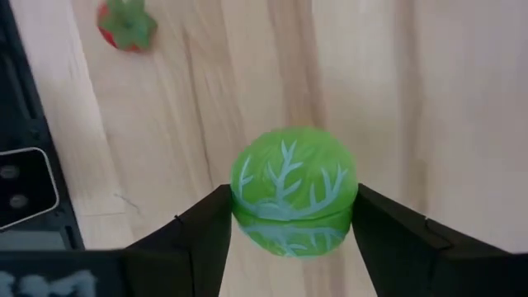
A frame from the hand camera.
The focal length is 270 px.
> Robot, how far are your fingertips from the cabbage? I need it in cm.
1.9 cm
